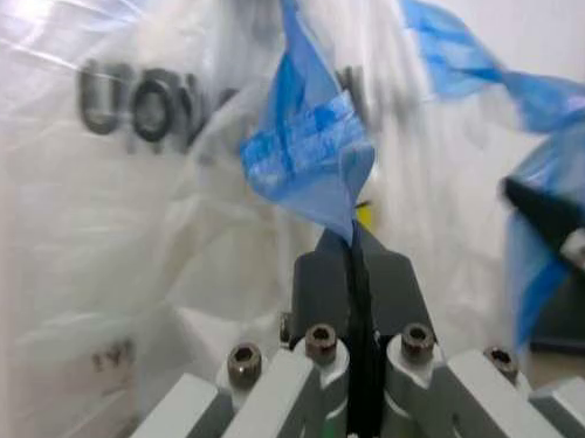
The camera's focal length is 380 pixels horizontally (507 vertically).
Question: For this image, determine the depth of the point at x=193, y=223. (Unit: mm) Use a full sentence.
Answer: In this image, the depth of the point at x=193, y=223 is roughly 286 mm.

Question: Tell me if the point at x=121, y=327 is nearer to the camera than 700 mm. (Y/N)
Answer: Y.

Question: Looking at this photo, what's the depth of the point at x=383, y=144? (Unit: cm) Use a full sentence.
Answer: The depth of the point at x=383, y=144 is 33.4 cm.

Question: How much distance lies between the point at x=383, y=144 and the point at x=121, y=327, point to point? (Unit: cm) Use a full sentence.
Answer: The point at x=383, y=144 and the point at x=121, y=327 sit about 23.8 cm from each other.

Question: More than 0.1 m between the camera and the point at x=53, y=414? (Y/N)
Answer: Y.

